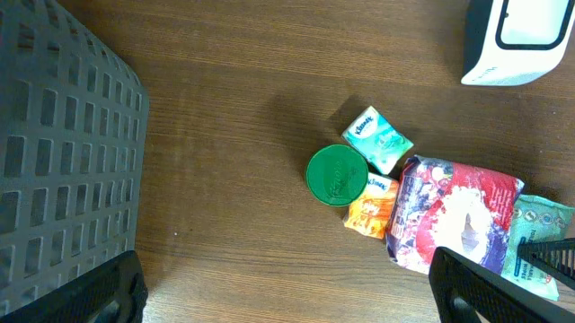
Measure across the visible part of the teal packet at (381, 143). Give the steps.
Physical size ≈ 7.1 cm
Opposite edges: (355, 120), (398, 159)
Apparent size = sqrt((398 - 355)^2 + (159 - 120)^2) = 58 px
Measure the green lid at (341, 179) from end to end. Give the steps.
Physical size ≈ 6.5 cm
Opposite edges: (315, 153), (359, 197)
Apparent size = sqrt((359 - 315)^2 + (197 - 153)^2) = 62 px
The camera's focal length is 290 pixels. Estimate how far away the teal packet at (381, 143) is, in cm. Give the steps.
Depth = focal length * physical size / apparent size = 290 * 7.1 / 58 = 35.5 cm
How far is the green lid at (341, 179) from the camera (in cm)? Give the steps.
Depth = focal length * physical size / apparent size = 290 * 6.5 / 62 = 30.4 cm
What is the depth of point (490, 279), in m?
0.073
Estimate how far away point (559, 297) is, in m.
0.377
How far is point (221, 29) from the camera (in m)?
0.401
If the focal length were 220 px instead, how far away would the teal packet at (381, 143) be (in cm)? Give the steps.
Depth = focal length * physical size / apparent size = 220 * 7.1 / 58 = 26.9 cm
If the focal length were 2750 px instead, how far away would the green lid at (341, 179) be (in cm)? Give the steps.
Depth = focal length * physical size / apparent size = 2750 * 6.5 / 62 = 288.3 cm
